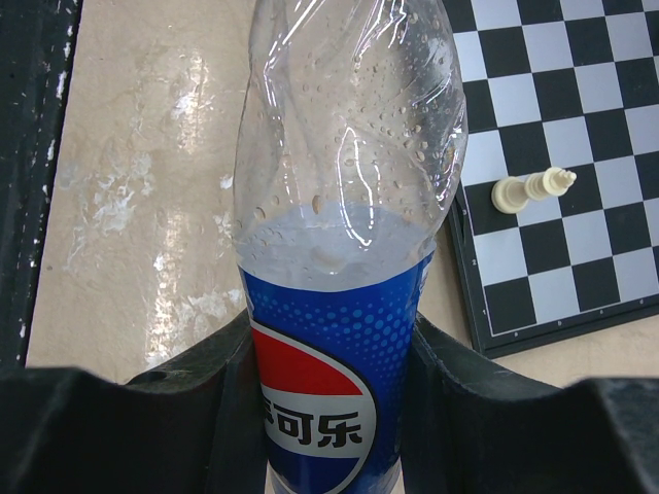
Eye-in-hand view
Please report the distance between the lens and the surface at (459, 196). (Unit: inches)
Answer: 11.0 inches
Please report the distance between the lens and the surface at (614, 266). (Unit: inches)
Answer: 11.7 inches
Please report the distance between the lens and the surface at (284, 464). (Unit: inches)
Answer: 2.6 inches
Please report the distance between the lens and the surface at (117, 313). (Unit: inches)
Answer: 10.3 inches
